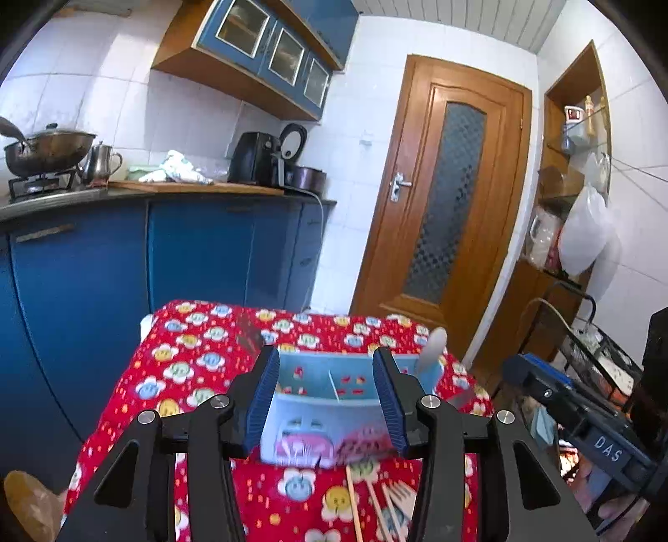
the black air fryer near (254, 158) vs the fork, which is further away The farther one is the black air fryer.
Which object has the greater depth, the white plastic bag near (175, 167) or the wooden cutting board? The white plastic bag lies farther out.
